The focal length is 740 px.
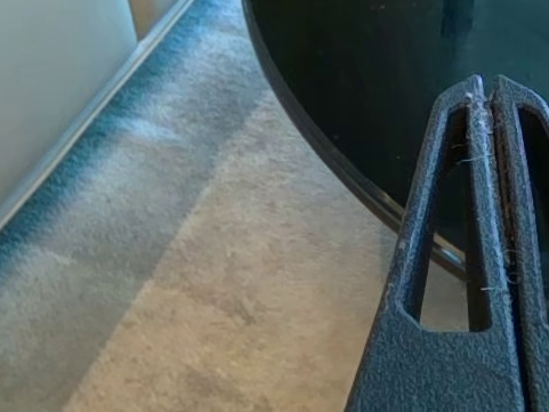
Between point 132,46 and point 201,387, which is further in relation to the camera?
point 132,46

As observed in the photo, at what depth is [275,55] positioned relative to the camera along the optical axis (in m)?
0.544

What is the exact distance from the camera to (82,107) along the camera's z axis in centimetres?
96.7

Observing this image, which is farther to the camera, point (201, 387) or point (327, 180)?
point (327, 180)

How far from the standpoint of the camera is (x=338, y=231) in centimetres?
98.3

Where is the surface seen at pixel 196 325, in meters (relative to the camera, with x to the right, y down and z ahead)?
(-0.086, 0.140, 0.931)

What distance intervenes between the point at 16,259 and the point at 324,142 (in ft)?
2.161

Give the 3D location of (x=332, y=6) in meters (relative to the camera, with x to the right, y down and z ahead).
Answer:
(0.045, -0.155, 0.576)

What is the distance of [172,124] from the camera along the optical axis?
114.5 cm

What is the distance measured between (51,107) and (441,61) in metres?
0.533

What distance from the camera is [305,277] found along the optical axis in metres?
0.947

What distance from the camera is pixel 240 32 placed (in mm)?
1248

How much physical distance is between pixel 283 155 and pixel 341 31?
0.524m

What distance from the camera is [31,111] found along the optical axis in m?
0.880

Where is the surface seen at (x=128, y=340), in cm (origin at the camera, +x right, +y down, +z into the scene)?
(-16.3, 15.5, 93.2)

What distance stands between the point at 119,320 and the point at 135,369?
7.1cm

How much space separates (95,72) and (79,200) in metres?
0.195

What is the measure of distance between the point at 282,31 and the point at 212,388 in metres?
0.463

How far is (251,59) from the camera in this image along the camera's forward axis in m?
1.205

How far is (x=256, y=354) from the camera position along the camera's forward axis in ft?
2.932
